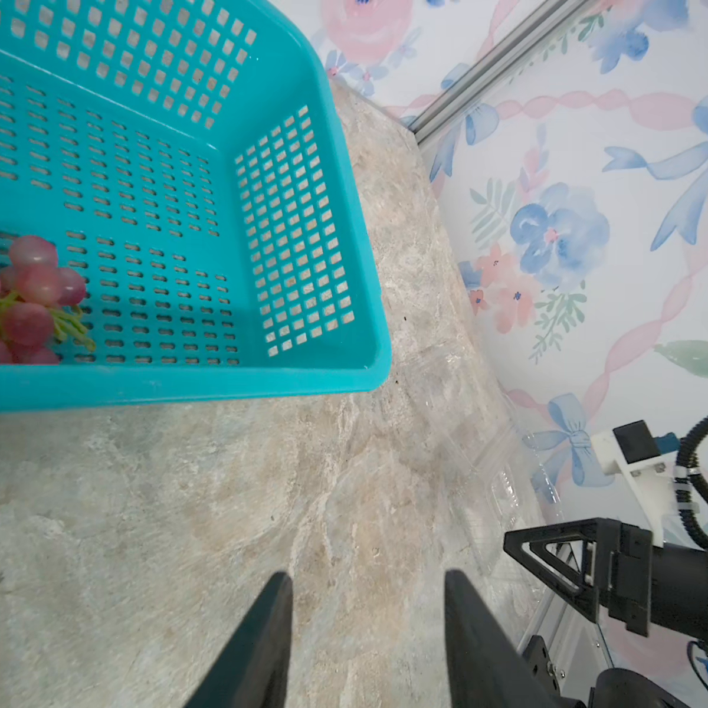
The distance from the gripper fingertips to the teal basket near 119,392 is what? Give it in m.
The teal basket near 119,392 is located 0.102 m from the end effector's fingertips.

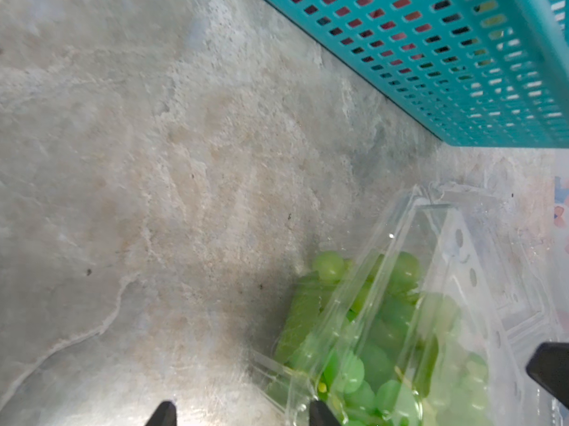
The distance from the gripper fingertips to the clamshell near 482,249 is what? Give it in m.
The clamshell near 482,249 is located 0.373 m from the end effector's fingertips.

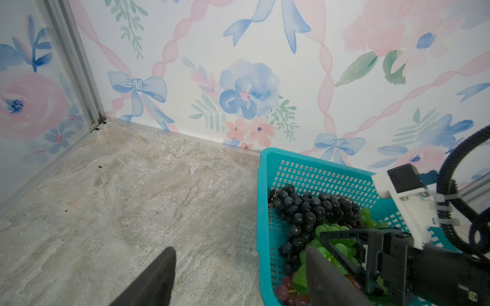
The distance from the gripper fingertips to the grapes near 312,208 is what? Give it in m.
The grapes near 312,208 is located 0.261 m from the end effector's fingertips.

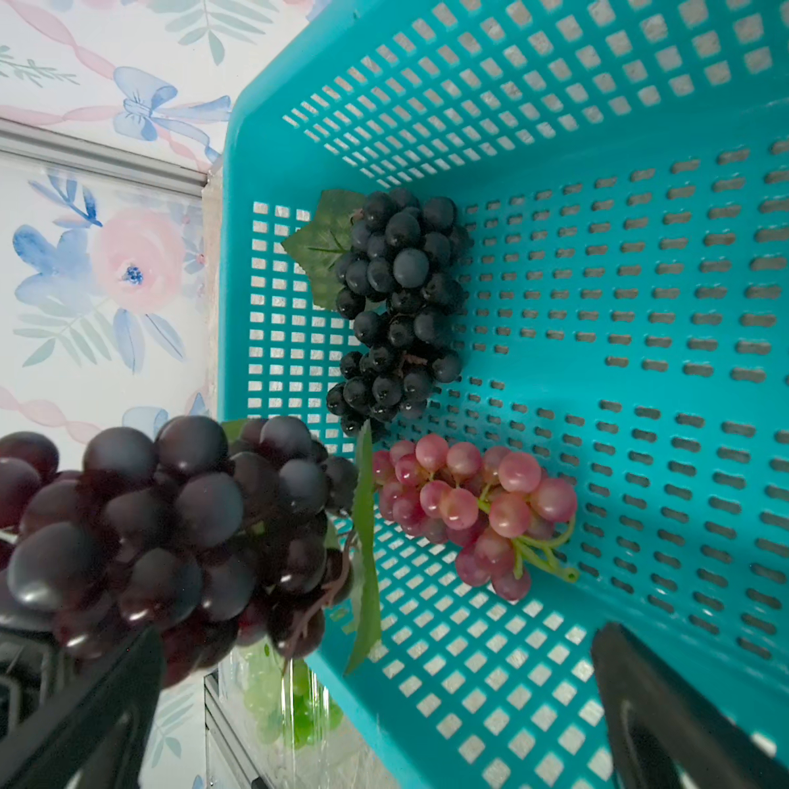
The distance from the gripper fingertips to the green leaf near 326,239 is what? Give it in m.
The green leaf near 326,239 is located 0.243 m from the end effector's fingertips.

